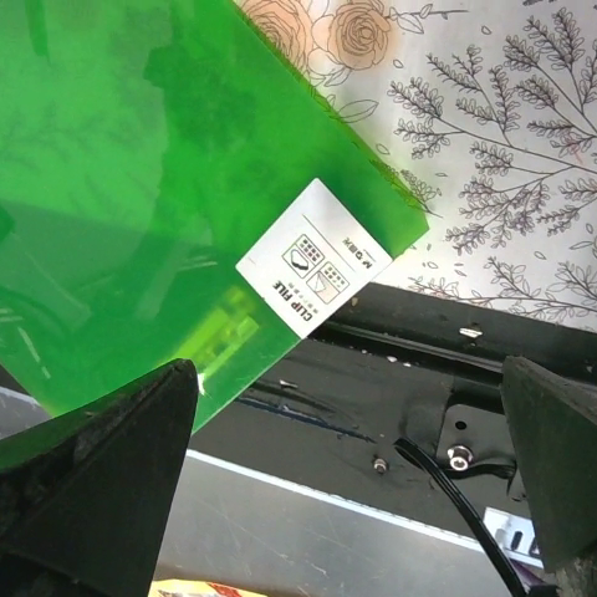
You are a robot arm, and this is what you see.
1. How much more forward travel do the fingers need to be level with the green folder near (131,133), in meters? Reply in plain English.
The axial distance from the jaws to the green folder near (131,133) is 0.169 m.
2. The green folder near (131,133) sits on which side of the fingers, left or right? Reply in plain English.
The side of the gripper that the green folder near (131,133) is on is the left.
